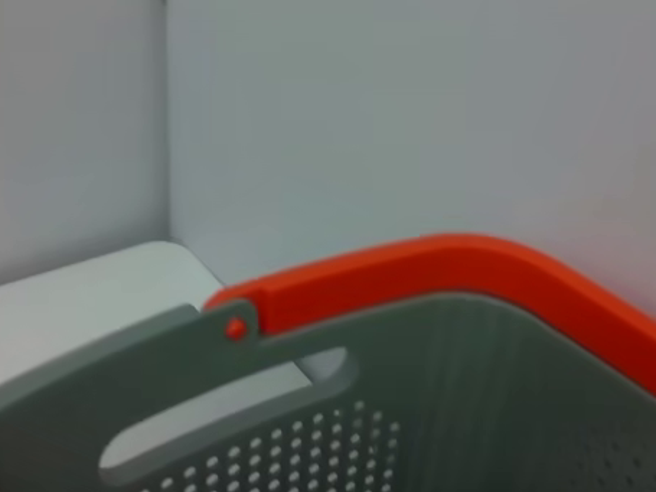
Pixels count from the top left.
- What's the camera depth reading for the spot at <620, 156>, in inches?
- 13.3 in
- Distance of the spot at <222, 98> from the lens, in inches?
- 22.3 in
- Determine the distance from the spot at <172, 52> to the spot at <620, 156>. Report lengths in inches.
- 14.1 in
